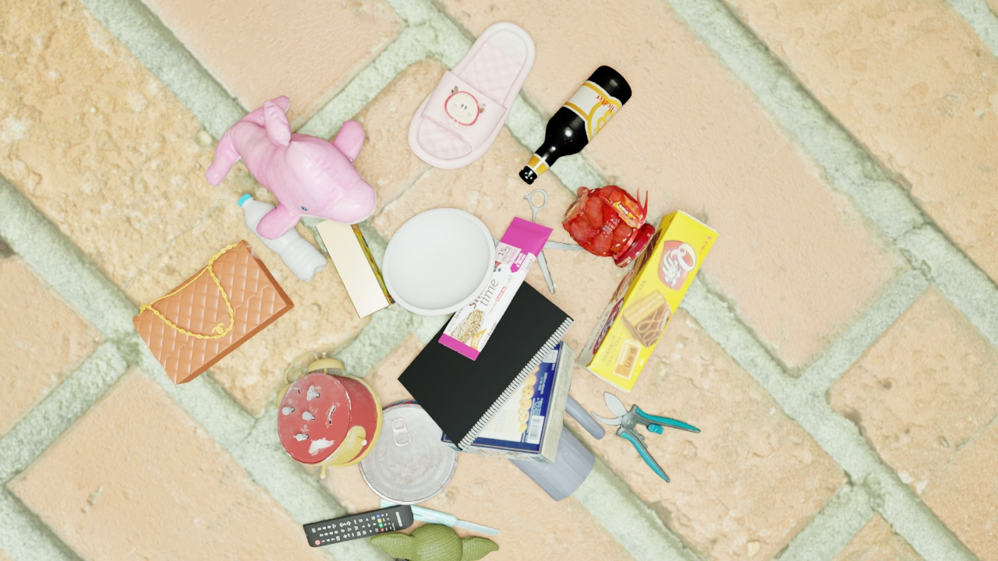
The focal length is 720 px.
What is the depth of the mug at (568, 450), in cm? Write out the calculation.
Edge pixels: (591, 415), (533, 481)
True size ≈ 11.5 cm
Apparent size = √((591 - 533)² + (481 - 415)²) = 88 px
Depth = focal length × true size / apparent size = 720 × 11.5 / 88 = 94.1 cm
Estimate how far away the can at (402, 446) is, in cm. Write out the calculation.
Edge pixels: (423, 409), (382, 498)
True size ≈ 12.9 cm
Apparent size = √((423 - 382)² + (498 - 409)²) = 98 px
Depth = focal length × true size / apparent size = 720 × 12.9 / 98 = 94.8 cm
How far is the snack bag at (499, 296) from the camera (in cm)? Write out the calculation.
Edge pixels: (534, 223), (456, 351)
True size ≈ 19.3 cm
Apparent size = √((534 - 456)² + (351 - 223)²) = 150 px
Depth = focal length × true size / apparent size = 720 × 19.3 / 150 = 92.6 cm
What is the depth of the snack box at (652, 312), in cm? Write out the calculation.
Edge pixels: (694, 217), (602, 379)
True size ≈ 24.1 cm
Apparent size = √((694 - 602)² + (379 - 217)²) = 186 px
Depth = focal length × true size / apparent size = 720 × 24.1 / 186 = 93.3 cm
